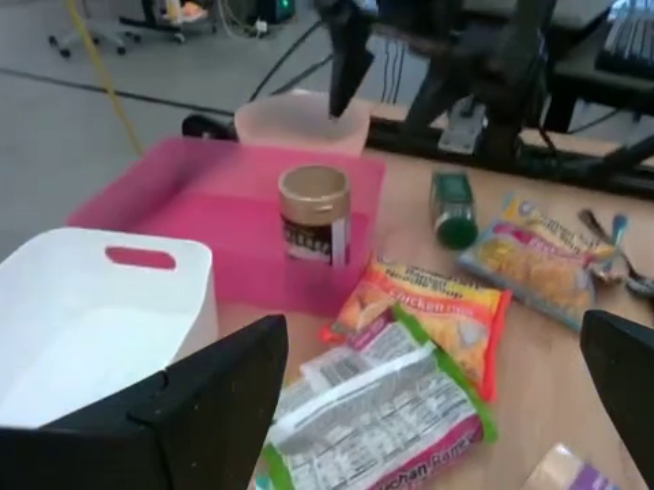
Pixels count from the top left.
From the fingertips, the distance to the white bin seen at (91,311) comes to 365 millimeters.
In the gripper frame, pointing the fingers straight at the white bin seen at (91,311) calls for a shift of 260 millimeters to the left and 118 millimeters down.
